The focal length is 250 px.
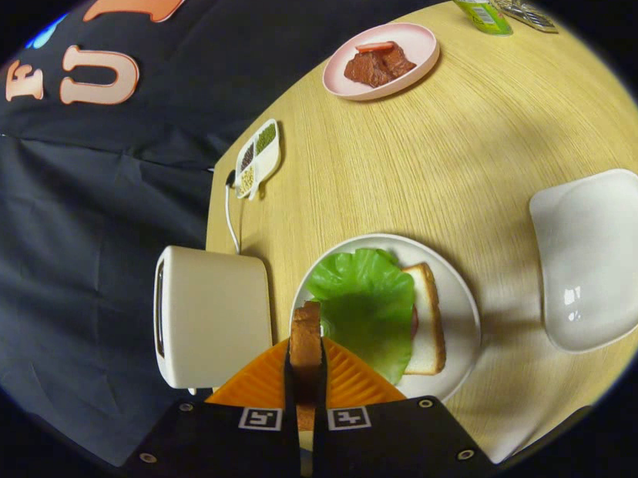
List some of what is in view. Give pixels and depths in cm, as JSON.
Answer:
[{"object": "cream boxy toaster", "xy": [211, 313], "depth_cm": 28.3}, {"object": "pale bread slice", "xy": [430, 322], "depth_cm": 17.1}, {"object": "round white plate", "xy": [462, 299], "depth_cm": 16.1}]

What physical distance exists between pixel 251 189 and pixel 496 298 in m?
0.423

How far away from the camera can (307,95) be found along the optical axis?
420 mm

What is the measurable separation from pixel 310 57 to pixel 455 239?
57.7cm

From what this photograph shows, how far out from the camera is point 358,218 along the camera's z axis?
27.5 centimetres

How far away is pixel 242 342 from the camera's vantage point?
11.61 inches

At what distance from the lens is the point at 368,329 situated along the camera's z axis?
203mm

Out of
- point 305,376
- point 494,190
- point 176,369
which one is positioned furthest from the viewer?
point 176,369

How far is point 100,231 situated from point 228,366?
0.883m

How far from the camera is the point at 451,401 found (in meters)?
0.148

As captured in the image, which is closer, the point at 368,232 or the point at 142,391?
the point at 368,232

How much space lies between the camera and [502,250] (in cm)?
15.9

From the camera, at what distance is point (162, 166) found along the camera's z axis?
0.826m

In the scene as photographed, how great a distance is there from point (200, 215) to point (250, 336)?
80.3 centimetres

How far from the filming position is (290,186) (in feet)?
1.275

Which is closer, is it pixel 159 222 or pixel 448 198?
pixel 448 198

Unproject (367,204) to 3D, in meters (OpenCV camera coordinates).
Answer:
(0.054, -0.043, 0.270)

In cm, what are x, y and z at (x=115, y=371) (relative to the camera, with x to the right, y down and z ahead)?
(-78.5, 60.1, 60.3)
